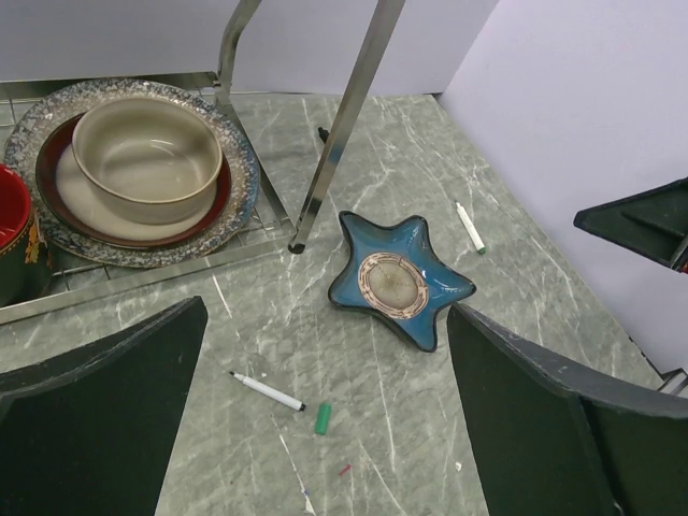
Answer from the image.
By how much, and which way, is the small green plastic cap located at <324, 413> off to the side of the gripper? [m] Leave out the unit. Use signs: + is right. -0.015
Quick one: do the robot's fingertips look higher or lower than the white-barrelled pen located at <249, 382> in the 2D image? Higher
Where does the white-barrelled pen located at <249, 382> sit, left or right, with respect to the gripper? left
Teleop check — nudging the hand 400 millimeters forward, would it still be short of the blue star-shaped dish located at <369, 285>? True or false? False
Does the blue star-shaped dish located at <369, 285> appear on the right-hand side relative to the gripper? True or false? True
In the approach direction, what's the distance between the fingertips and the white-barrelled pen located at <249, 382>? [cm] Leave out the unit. 10.3
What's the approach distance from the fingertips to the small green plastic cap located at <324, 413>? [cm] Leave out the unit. 8.1
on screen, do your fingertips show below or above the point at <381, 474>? Above
